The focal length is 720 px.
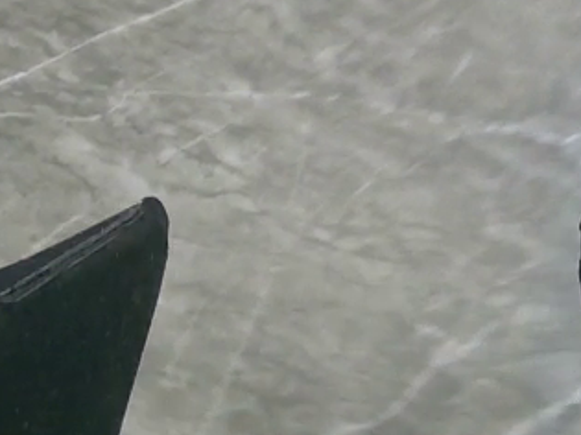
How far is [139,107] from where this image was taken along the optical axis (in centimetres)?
36.0

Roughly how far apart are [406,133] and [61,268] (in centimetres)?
29.6

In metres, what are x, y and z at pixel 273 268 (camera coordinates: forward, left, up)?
(0.338, 0.007, -0.022)

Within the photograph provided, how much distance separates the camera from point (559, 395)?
33.9 cm

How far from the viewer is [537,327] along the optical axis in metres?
0.353

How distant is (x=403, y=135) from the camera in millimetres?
387

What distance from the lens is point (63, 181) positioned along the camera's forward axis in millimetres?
336

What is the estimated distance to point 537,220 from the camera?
382mm

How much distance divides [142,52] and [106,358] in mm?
271

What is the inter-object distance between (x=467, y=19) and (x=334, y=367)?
0.241 meters

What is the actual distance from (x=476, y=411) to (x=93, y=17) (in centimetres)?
27.0

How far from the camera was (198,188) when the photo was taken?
34.7 centimetres

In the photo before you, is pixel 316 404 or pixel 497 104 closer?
pixel 316 404

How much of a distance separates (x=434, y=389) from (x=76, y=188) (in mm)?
182

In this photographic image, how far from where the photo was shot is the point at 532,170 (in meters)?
0.396

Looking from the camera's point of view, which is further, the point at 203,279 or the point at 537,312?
the point at 537,312

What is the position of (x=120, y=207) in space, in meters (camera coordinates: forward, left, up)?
(0.336, 0.074, 0.005)

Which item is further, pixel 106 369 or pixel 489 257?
pixel 489 257

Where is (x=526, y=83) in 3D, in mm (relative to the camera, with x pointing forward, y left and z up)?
(426, -145, 82)

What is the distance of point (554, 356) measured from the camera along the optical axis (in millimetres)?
348

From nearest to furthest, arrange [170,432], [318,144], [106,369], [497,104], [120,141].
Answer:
[106,369] → [170,432] → [120,141] → [318,144] → [497,104]

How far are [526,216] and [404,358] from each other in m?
0.110

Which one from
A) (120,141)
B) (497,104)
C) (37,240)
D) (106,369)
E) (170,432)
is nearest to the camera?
(106,369)
